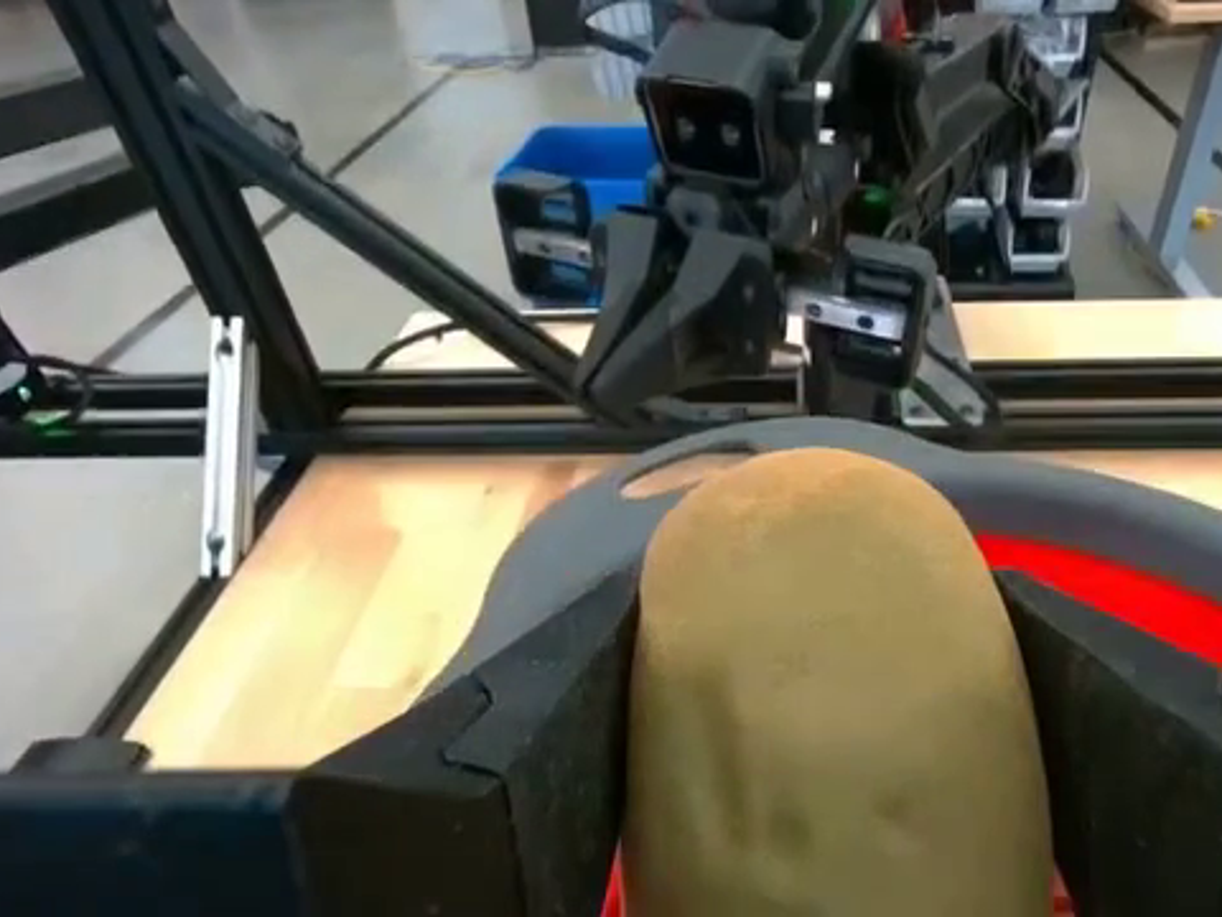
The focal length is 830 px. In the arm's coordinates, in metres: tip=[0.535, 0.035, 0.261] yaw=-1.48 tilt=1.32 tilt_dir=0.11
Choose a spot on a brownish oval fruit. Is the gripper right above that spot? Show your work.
Brownish oval fruit: pixel (823, 668)
Spot straight below the gripper: (812, 606)
Error right in the image ≈ 0.000 m
Error up in the image ≈ -0.022 m
Image right, in the arm's axes = (cos(yaw), sin(yaw)) = (cos(-1.48), sin(-1.48)) = (0.091, -0.996)
Image up, in the arm's axes = (-sin(yaw), cos(yaw)) = (0.996, 0.091)
Move = error right × image right + error up × image up = 0.000 × (0.091, -0.996) + (-0.022) × (0.996, 0.091) = (-0.022, -0.002) m
Target = tip + move = (0.535, 0.035) + (-0.022, -0.002) = (0.513, 0.033) m
Distance to move = √((-0.022)² + (-0.002)²) = 0.022 m
Lined up (within 0.02 m)? 0.022 ≥ 0.02, so no
